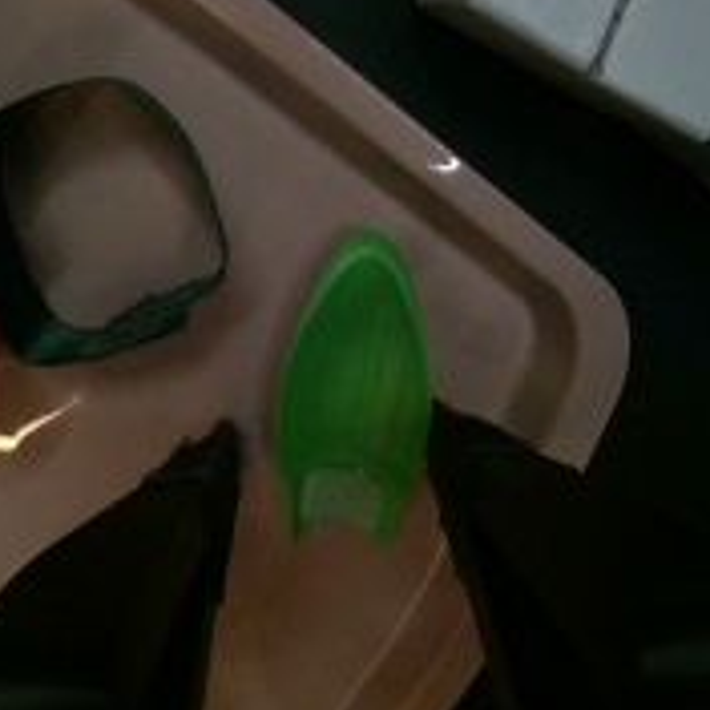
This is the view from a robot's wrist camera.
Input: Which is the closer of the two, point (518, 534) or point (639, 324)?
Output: point (518, 534)
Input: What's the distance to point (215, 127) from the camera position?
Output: 13.2 centimeters
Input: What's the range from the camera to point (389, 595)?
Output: 16.8 centimeters
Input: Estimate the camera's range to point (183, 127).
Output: 13.1 centimeters
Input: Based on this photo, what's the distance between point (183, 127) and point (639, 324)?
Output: 11.2 centimeters
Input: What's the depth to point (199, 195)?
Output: 13.4 centimeters
